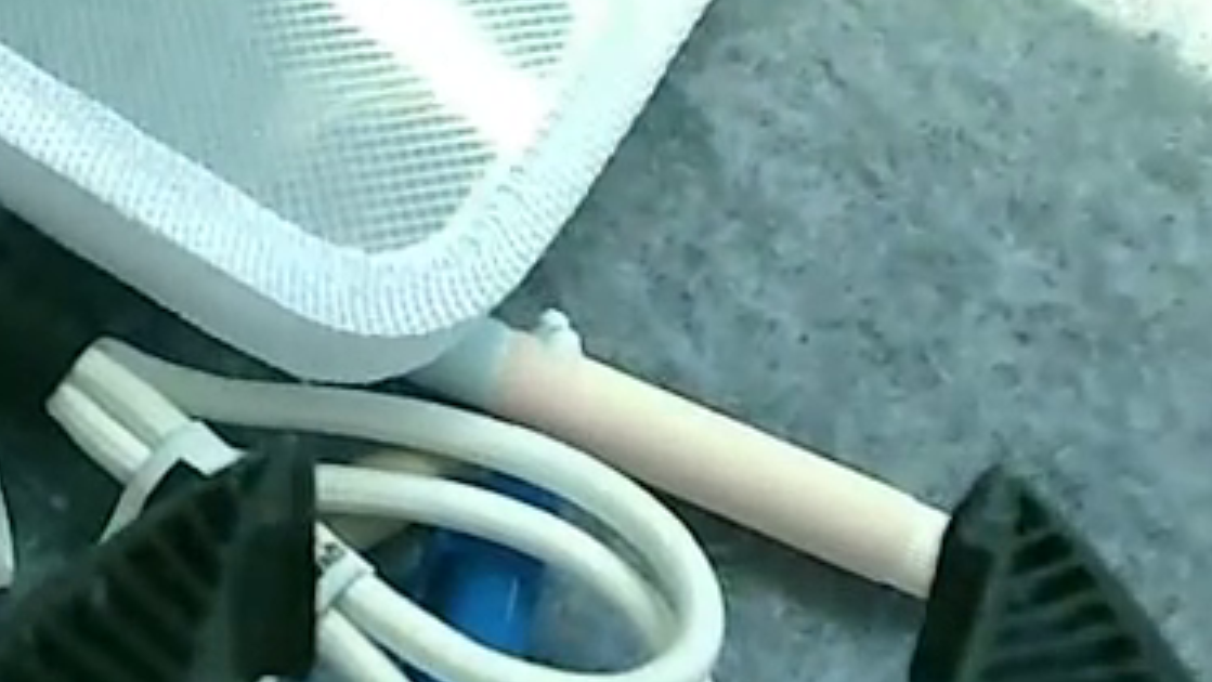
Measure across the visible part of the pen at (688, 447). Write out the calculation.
Real size ≈ 1.2 cm
Endpoints: (669, 492), (706, 408)
Apparent size = √((706 − 669)² + (492 − 408)²) = 92 px
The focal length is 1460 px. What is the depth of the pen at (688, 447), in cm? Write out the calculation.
Depth = focal length × real size / apparent size = 1460 × 1.2 / 92 = 19.0 cm
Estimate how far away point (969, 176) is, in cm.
21.8
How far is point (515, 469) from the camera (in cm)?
18.4
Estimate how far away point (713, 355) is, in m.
0.202
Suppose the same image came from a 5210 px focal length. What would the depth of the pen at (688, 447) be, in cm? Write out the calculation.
Depth = focal length × real size / apparent size = 5210 × 1.2 / 92 = 68.0 cm
